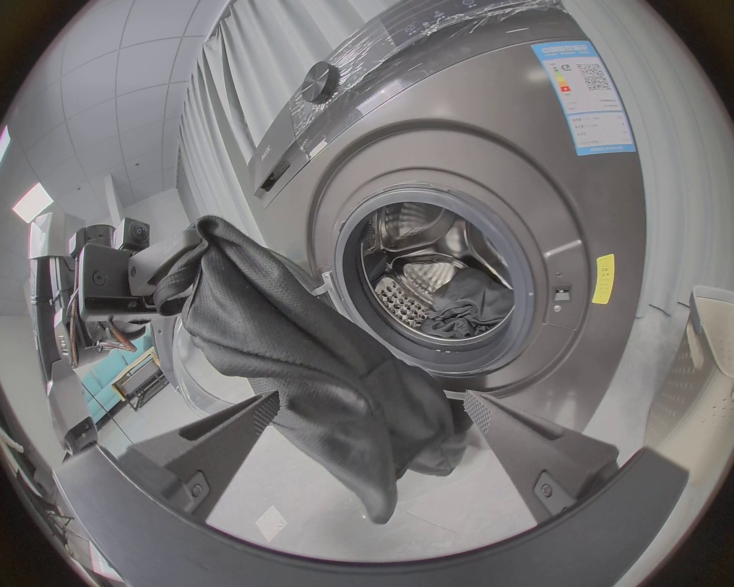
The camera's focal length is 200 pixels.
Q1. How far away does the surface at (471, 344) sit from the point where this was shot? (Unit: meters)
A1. That's 0.347 meters.

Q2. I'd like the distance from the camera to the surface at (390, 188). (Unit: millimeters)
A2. Depth: 229 millimeters.

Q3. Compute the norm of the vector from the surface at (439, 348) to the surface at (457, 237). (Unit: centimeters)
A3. About 28.3 centimeters apart.

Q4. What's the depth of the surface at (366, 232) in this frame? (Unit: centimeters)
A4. Maybe 35.7 centimeters.

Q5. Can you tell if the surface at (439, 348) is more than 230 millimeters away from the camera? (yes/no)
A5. Yes.

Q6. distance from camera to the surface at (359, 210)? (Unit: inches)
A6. Depth: 10.7 inches.

